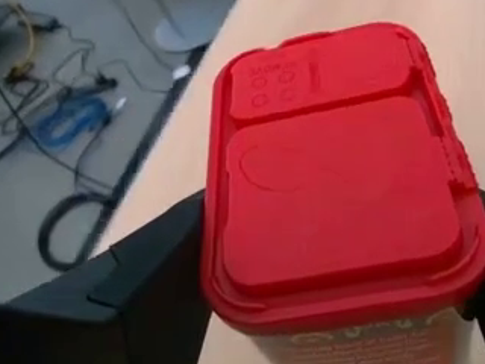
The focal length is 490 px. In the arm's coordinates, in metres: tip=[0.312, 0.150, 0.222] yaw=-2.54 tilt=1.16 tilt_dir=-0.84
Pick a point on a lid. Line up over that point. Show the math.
Lid: at (217, 270)
Where the gripper would land: (343, 208)
Error right in the picture ≈ -0.018 m
Error up in the picture ≈ -0.023 m
Picture right, in the arm's axes = (cos(yaw), sin(yaw)) = (cos(-2.54), sin(-2.54)) = (-0.824, -0.566)
Picture up, in the arm's axes = (-sin(yaw), cos(yaw)) = (0.566, -0.824)
Move = error right × picture right + error up × picture up = -0.018 × (-0.824, -0.566) + (-0.023) × (0.566, -0.824) = (0.002, 0.029) m
Target = tip + move = (0.312, 0.150) + (0.002, 0.029) = (0.314, 0.179) m
Length of the move = √(0.002² + 0.029²) = 0.029 m
Lined up before the move (within 0.02 m)? 0.029 ≥ 0.02, so no
